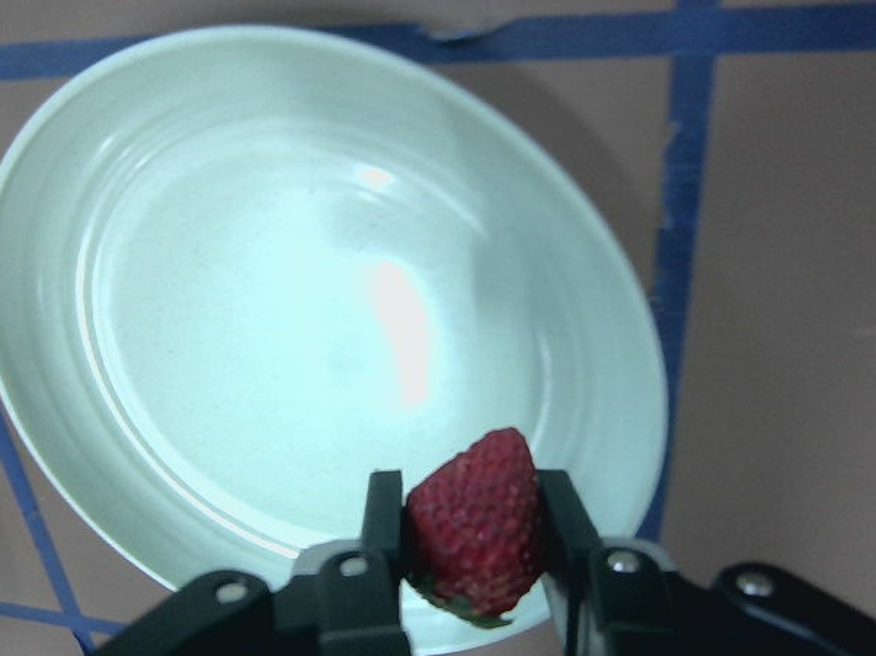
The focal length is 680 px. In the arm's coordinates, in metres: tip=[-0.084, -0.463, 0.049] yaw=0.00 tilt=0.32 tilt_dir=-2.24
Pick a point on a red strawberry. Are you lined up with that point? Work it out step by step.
Red strawberry: pixel (473, 512)
Spot straight below the gripper: (471, 512)
Gap right in the picture ≈ 0.003 m
Gap up in the picture ≈ 0.015 m
Picture right, in the arm's axes = (cos(yaw), sin(yaw)) = (cos(0.00), sin(0.00)) = (1.000, 0.000)
Picture up, in the arm's axes = (-sin(yaw), cos(yaw)) = (0.000, 1.000)
Move = gap right * picture right + gap up * picture up = 0.003 * (1.000, 0.000) + 0.015 * (0.000, 1.000) = (0.003, 0.015) m
New position = tip + move = (-0.084, -0.463) + (0.003, 0.015) = (-0.081, -0.448) m
Distance to move = sqrt(0.003^2 + 0.015^2) = 0.015 m
Lined up (within 0.02 m)? 0.015 < 0.02, so yes
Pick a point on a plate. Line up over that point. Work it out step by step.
Plate: pixel (283, 268)
Spot straight below the gripper: (471, 512)
Gap right in the picture ≈ -0.062 m
Gap up in the picture ≈ 0.041 m
Picture right, in the arm's axes = (cos(yaw), sin(yaw)) = (cos(0.00), sin(0.00)) = (1.000, 0.000)
Picture up, in the arm's axes = (-sin(yaw), cos(yaw)) = (0.000, 1.000)
Move = gap right * picture right + gap up * picture up = -0.062 * (1.000, 0.000) + 0.041 * (0.000, 1.000) = (-0.062, 0.041) m
New position = tip + move = (-0.084, -0.463) + (-0.062, 0.041) = (-0.146, -0.422) m
Distance to move = sqrt((-0.062)^2 + 0.041^2) = 0.074 m
Already lined up (within 0.02 m)? 0.074 >= 0.02, so no
